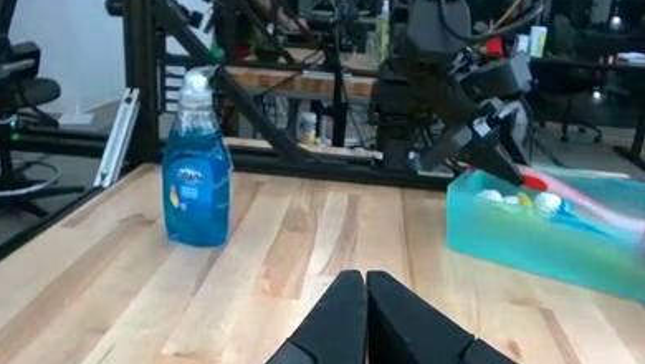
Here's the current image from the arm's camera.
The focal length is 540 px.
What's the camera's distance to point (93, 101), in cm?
Roughly 379.6 centimetres.
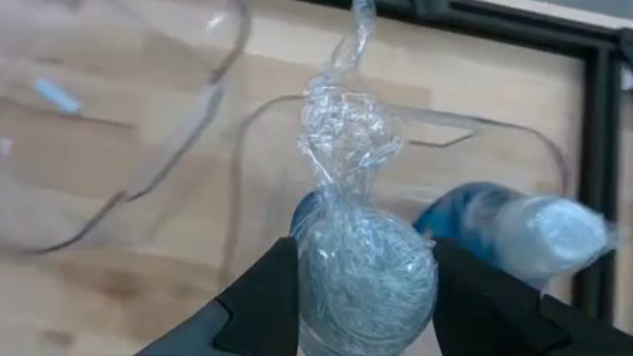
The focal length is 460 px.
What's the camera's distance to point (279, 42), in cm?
Roughly 36.2 centimetres.
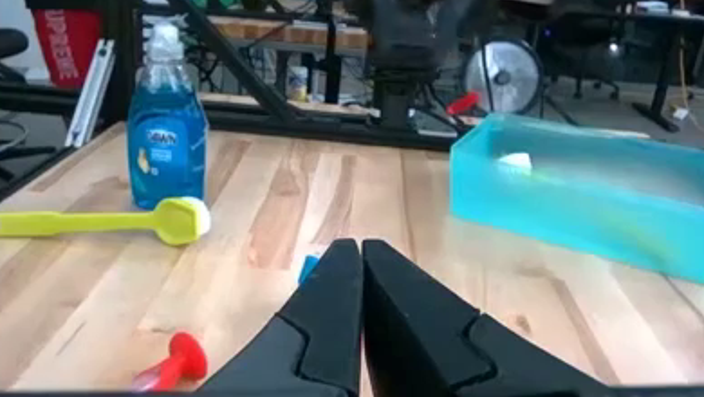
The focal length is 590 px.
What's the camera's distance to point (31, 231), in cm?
Roughly 46.3 centimetres.
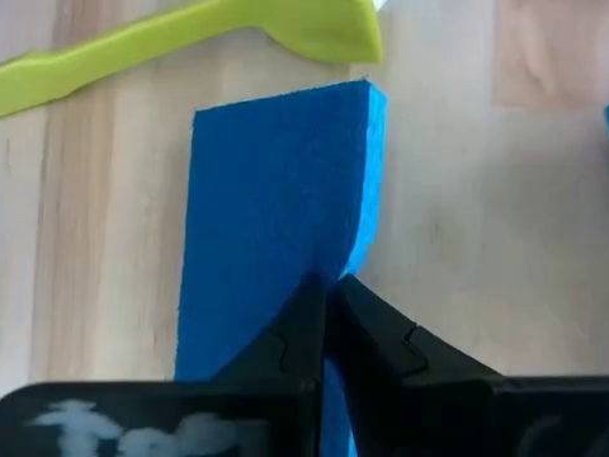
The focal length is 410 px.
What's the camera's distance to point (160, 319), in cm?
Roughly 14.7 centimetres.
